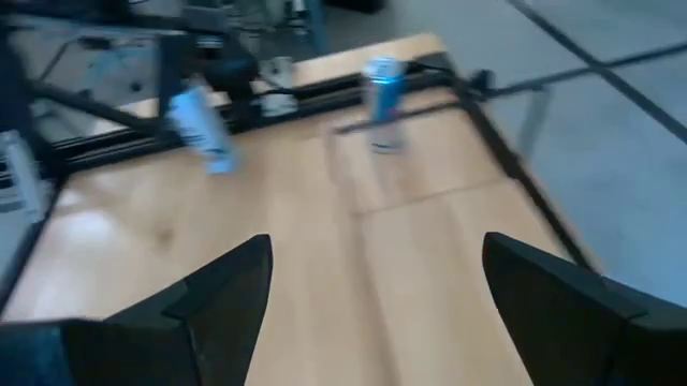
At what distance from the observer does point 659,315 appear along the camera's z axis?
61 mm

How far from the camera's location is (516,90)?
69.23 inches

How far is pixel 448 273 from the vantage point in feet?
1.169

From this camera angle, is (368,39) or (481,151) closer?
(481,151)

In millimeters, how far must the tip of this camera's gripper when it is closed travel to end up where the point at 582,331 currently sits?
55

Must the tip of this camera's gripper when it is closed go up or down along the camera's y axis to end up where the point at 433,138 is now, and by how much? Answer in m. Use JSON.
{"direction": "up", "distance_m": 0.105}

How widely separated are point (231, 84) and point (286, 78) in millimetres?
146

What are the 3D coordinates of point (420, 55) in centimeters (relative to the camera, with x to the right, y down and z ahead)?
(15.5, -28.2, 70.5)

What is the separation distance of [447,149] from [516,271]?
1.505 ft

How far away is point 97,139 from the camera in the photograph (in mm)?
659

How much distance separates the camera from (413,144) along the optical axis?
0.544 metres

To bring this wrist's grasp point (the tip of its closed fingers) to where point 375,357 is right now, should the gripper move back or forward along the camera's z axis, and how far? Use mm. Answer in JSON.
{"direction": "forward", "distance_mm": 252}

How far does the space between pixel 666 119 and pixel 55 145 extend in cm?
209.2

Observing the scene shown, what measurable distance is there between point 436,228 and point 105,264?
462mm

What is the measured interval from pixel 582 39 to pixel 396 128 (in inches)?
80.82

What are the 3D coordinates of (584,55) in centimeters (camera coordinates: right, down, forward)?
(128.7, -74.6, 185.0)

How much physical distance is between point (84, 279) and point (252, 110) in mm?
359

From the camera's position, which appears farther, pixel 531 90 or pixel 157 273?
pixel 531 90

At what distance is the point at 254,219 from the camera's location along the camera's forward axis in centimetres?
50.4

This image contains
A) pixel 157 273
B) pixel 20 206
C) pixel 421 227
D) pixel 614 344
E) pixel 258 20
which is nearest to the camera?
pixel 614 344

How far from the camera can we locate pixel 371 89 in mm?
463

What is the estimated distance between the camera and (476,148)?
0.517 meters

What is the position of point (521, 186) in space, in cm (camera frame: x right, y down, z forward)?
(21.2, -1.0, 41.5)

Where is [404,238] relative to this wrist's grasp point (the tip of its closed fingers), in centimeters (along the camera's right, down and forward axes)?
(5.7, 3.0, 28.0)

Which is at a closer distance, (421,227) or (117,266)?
(421,227)

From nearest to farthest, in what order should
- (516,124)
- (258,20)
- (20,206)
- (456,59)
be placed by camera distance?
1. (20,206)
2. (516,124)
3. (456,59)
4. (258,20)

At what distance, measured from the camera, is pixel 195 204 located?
544mm
